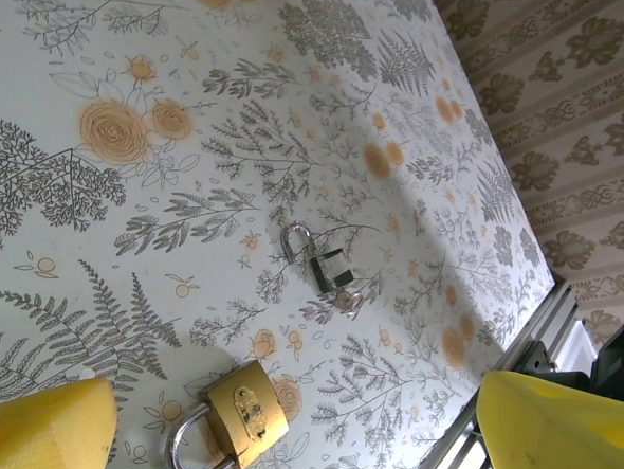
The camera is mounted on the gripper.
### If the brass padlock at (241,413) were pushed to the key at (348,300), would it move closer to the viewer or farther from the viewer?
a) closer b) farther
b

### quick one: does the key at (348,300) move right or left to get to the brass padlock at (241,413)?
a) right b) left
b

### To drag the key at (348,300) across to the brass padlock at (241,413), does it go up or down in the image?
a) up b) down
b

